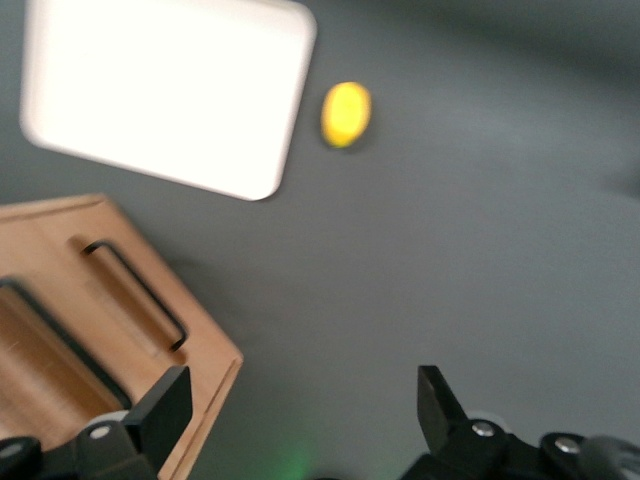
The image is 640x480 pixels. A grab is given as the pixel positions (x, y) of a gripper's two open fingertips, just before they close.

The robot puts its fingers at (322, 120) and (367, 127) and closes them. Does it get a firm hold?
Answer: Yes

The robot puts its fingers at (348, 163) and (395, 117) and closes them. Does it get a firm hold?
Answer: No

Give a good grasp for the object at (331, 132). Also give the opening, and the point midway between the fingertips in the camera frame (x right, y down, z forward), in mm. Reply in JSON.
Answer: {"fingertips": [[320, 115], [371, 118]], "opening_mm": 71, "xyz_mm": [30, -171, 534]}

